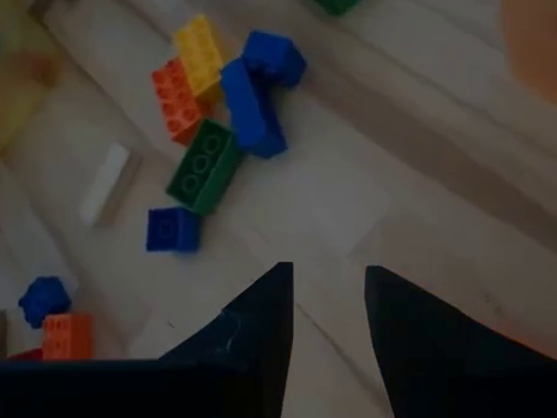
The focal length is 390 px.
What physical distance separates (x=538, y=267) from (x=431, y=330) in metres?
0.175

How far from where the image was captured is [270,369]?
70 millimetres

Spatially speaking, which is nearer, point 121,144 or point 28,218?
point 121,144

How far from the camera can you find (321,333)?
247mm

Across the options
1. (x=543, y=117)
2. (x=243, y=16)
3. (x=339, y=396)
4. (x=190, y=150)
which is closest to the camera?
(x=543, y=117)

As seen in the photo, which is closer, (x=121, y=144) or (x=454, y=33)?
(x=454, y=33)

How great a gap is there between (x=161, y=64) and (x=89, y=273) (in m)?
0.194

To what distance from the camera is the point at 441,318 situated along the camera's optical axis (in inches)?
2.77

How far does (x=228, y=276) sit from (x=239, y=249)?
0.021m

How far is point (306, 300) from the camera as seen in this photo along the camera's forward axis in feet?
0.835

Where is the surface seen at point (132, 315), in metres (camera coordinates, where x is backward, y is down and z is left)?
(-0.318, 0.086, 0.117)

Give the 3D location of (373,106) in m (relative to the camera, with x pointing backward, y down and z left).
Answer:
(-0.255, -0.068, -0.063)

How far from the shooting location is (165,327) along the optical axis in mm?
302

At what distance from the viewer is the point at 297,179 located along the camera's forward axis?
10.68 inches

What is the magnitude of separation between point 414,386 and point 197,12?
0.347 meters

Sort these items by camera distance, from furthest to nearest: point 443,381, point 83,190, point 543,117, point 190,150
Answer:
1. point 83,190
2. point 190,150
3. point 543,117
4. point 443,381

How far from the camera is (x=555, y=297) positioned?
7.64 inches

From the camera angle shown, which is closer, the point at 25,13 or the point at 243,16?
the point at 243,16

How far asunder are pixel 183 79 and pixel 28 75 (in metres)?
0.194

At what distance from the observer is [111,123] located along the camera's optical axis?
36.5 centimetres

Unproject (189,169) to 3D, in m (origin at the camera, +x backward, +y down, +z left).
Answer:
(-0.292, -0.029, 0.066)

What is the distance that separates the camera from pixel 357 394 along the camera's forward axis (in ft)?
0.759

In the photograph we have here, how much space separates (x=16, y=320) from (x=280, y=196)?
298 millimetres
